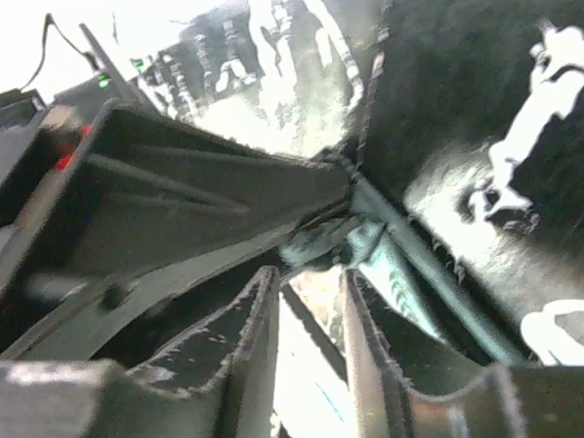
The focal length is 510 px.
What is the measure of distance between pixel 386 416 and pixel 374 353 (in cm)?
1.8

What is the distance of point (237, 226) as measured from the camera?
150 millimetres

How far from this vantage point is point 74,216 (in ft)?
0.464

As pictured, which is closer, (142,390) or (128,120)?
(142,390)

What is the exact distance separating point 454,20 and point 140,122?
4.05 inches

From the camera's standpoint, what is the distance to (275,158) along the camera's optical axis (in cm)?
16.9

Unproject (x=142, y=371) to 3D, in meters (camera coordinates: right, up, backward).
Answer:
(-0.022, -0.022, -0.076)

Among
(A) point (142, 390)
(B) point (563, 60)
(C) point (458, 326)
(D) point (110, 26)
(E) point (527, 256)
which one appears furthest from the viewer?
(D) point (110, 26)

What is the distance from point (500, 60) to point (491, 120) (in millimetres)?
14

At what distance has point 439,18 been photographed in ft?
0.327

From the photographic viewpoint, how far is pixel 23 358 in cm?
11.4

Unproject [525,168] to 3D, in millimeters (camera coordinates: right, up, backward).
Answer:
(47, 10, -99)

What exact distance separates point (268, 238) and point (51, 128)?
0.239 ft

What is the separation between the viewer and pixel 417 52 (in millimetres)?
110

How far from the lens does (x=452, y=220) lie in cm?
13.1

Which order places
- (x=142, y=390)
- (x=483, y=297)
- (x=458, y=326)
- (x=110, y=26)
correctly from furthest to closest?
(x=110, y=26) > (x=458, y=326) > (x=483, y=297) > (x=142, y=390)

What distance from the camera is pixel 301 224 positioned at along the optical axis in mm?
161

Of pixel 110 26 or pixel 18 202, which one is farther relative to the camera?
pixel 110 26

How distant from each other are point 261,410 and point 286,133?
122mm

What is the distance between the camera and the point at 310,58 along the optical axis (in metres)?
0.154

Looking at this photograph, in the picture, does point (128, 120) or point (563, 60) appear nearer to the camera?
point (563, 60)

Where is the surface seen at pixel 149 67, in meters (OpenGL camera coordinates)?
(-0.105, 0.111, -0.374)

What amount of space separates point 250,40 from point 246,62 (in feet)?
0.046
